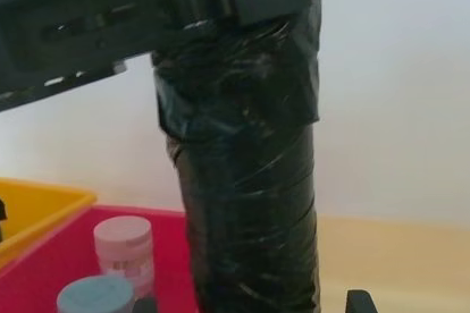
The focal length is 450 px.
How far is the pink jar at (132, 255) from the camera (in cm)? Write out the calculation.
Actual size ≈ 4.6 cm
Opposite edges: (97, 257), (152, 254)
Size in the image = √((152 − 97)² + (257 − 254)²) = 55 px
Depth = focal length × actual size ÷ size in the image = 450 × 4.6 ÷ 55 = 37.6 cm
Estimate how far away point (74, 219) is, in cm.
43.7
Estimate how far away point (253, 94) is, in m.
0.12
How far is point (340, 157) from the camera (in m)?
0.46
